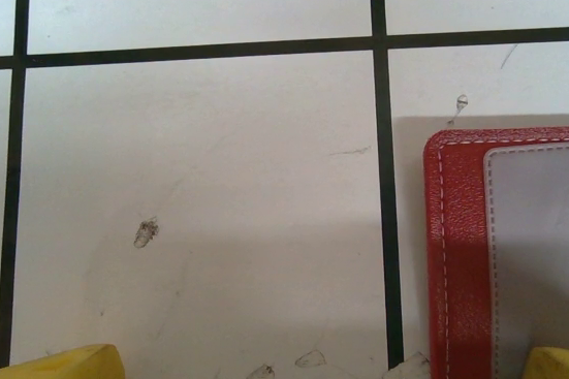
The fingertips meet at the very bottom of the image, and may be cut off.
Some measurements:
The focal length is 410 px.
Project the fingertip-to-red cover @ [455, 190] vector onto the approach axis: how long is it? No need to be exact.
18mm
Find the gripper displacement, left-right and up-down in the camera view, that aligns it with the red cover.
(1) 30mm to the right and 36mm down
(2) 30mm to the left and 36mm down
(3) 30mm to the right and 36mm up
(4) 30mm to the left and 36mm up
(3)
